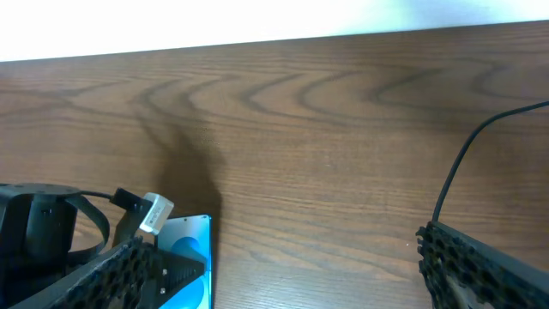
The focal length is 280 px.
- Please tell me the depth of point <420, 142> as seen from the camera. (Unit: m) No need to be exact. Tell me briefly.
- Roughly 0.38 metres.
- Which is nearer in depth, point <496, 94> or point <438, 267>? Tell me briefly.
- It's point <438, 267>.
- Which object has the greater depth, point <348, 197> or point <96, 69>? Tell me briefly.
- Point <96, 69>, it's more distant.
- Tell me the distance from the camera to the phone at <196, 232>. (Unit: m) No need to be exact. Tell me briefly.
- Approximately 0.37 metres.
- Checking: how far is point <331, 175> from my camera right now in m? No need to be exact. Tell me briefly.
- Around 0.39 metres.
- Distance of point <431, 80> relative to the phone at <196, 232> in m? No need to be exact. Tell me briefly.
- roughly 0.39 metres
